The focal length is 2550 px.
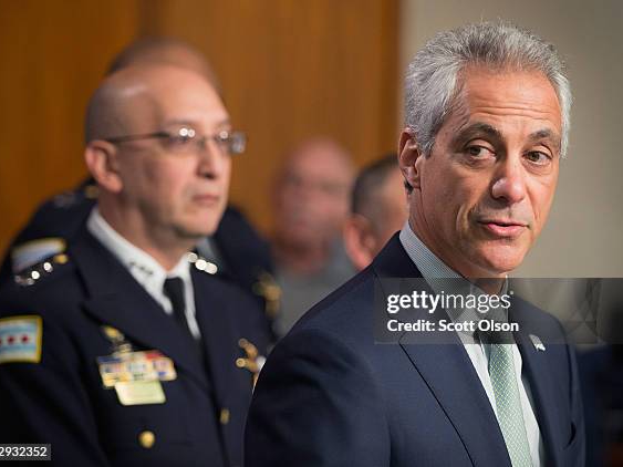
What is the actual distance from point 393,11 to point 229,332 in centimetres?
165

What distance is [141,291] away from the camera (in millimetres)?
4656

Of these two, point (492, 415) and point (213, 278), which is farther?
point (213, 278)

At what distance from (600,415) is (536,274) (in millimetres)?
1478

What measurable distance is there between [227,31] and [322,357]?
19.9ft

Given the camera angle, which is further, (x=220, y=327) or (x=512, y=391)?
(x=220, y=327)

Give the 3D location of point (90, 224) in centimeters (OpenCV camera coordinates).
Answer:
(-42, -2, 486)

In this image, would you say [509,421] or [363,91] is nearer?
[509,421]

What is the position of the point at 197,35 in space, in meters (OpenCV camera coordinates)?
(-0.40, -0.69, 8.93)

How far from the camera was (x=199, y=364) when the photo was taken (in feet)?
15.2

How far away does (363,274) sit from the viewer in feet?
11.0

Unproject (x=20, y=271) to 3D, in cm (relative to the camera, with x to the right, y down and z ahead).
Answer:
(-55, 7, 485)

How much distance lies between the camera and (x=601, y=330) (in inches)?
140

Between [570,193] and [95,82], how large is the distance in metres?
4.07

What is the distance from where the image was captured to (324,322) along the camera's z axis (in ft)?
10.3

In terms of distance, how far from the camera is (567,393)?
136 inches

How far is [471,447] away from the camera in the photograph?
10.1ft

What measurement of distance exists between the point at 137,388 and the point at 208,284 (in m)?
0.63

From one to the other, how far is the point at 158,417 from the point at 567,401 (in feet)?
3.79

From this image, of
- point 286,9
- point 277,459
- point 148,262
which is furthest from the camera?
point 286,9

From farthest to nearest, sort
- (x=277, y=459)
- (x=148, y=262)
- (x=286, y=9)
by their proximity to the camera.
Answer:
(x=286, y=9), (x=148, y=262), (x=277, y=459)

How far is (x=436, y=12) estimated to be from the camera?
377 cm

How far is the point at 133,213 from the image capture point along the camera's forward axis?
472cm
